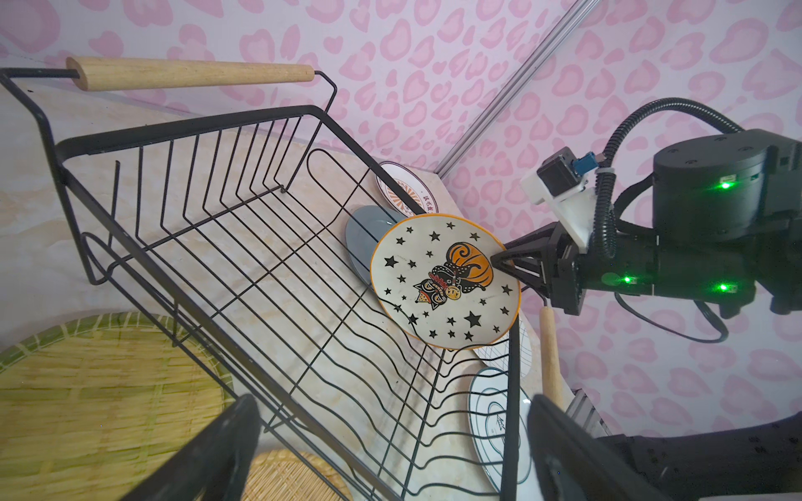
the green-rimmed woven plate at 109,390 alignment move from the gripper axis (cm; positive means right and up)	(-24.1, -12.2)
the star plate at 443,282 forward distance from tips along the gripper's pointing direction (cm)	27.7
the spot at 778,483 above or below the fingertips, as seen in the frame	below
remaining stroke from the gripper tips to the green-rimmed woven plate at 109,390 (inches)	4.2
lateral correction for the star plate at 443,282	right
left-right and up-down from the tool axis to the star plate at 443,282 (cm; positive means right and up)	(8.0, -13.0)
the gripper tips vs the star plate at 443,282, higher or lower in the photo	lower
